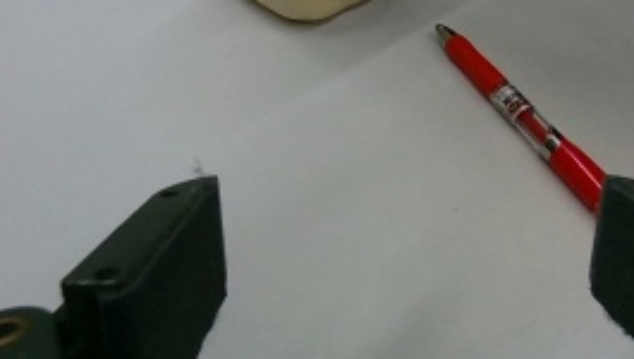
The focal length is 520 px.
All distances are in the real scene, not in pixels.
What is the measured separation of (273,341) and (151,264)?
0.10m

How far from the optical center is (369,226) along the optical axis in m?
0.19

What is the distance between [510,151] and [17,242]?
0.19 metres

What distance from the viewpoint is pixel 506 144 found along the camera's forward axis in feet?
0.71

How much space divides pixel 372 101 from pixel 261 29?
3.09 inches

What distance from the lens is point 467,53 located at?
0.24m

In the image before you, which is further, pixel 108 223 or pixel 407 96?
pixel 407 96

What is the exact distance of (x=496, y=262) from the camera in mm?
179

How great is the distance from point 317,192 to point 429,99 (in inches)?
2.92

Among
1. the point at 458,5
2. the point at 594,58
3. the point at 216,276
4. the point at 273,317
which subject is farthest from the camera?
the point at 458,5

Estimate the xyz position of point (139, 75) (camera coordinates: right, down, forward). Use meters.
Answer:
(-0.082, -0.049, 0.251)

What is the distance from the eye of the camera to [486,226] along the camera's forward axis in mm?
189

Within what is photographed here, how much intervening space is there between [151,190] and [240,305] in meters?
0.06

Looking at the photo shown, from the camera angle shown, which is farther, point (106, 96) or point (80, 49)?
point (80, 49)

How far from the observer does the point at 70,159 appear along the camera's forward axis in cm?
21.7

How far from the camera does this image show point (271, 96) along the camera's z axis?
23.9 cm

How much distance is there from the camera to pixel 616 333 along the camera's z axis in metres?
0.16

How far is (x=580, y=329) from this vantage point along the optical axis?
0.530ft

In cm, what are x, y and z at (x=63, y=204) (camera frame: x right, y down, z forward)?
(-9.3, 0.9, 20.2)

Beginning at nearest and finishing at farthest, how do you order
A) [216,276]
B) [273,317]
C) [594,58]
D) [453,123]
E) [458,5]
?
[216,276] < [273,317] < [453,123] < [594,58] < [458,5]

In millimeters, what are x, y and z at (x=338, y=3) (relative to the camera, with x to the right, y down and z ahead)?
(12, -89, 262)

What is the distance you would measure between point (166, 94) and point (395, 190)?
4.50 inches

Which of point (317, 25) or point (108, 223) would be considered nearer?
point (108, 223)
